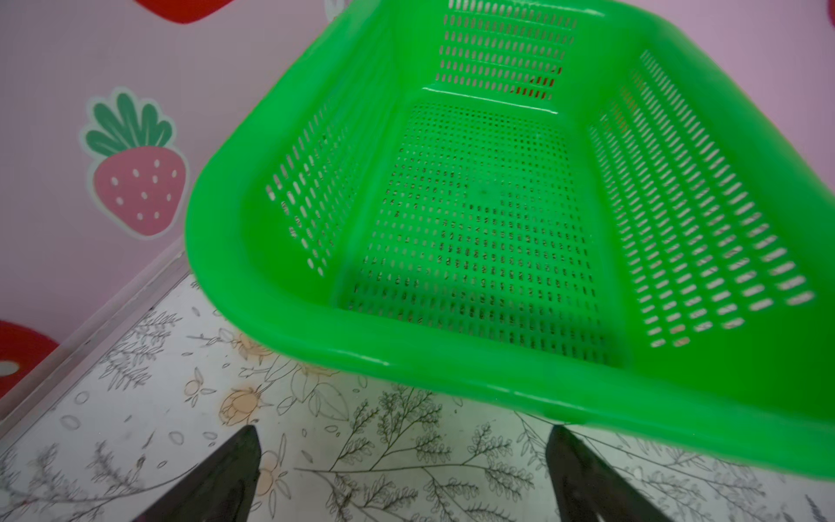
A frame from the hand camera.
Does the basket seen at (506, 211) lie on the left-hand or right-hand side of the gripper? right
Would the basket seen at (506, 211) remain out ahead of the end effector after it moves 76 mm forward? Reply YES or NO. YES
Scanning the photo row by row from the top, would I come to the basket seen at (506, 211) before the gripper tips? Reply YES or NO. YES
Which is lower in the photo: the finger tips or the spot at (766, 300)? the finger tips
